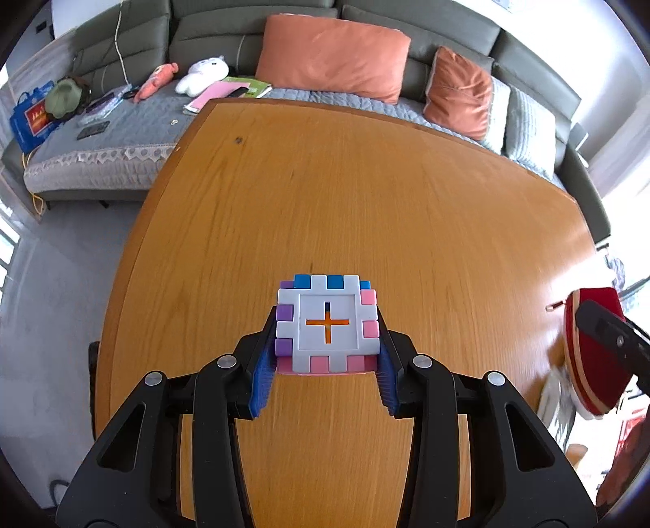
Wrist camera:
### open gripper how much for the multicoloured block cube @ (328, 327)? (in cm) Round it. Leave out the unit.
4

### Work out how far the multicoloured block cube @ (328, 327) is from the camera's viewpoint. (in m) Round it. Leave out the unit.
0.09

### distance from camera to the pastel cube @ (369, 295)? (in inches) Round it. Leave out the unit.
4

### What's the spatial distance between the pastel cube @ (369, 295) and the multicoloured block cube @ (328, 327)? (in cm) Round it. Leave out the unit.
2

